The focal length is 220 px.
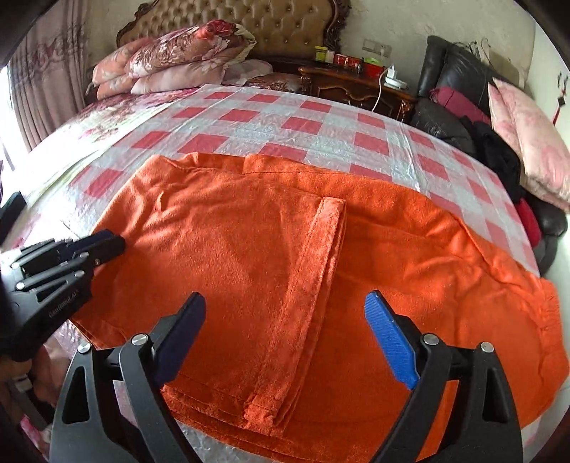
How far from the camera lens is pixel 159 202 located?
17.7 centimetres

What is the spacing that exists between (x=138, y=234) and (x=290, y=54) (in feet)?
4.685

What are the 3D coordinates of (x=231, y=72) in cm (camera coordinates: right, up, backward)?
(-28.8, 86.3, -89.7)

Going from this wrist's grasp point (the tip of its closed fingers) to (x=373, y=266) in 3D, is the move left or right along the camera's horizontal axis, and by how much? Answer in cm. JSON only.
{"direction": "right", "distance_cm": 6.7}

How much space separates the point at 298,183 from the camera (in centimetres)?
19.8

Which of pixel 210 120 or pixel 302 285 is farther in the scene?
pixel 210 120

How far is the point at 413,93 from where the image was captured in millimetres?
817

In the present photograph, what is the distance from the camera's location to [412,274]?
15.5 centimetres

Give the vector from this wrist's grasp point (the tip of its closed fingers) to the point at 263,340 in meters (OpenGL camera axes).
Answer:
(-0.015, -0.029, 0.004)

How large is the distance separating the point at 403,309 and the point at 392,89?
1062 mm

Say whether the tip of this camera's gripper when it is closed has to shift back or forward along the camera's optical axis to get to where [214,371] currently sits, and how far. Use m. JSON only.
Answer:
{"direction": "back", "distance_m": 0.019}

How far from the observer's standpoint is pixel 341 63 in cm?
90.3

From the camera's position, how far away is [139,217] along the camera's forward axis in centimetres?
16.9

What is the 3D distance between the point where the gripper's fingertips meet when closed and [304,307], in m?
0.016

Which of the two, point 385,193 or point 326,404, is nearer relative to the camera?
point 326,404

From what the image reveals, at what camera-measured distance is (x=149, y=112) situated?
26.86 inches

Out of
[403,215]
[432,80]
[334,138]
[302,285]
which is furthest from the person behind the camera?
[432,80]

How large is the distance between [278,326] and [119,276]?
0.440 ft

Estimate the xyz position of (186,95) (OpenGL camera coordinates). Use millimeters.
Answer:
(-467, 660, -793)

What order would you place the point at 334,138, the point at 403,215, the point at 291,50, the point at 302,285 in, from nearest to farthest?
the point at 302,285, the point at 403,215, the point at 334,138, the point at 291,50

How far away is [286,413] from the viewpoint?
95mm

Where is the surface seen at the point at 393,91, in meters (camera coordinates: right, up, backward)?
(0.499, 0.673, -0.764)

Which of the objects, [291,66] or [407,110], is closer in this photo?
[407,110]

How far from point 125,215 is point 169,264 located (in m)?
0.082

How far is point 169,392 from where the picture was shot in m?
0.097

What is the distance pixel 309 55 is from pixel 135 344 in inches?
58.17

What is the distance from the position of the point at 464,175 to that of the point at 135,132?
62.9cm
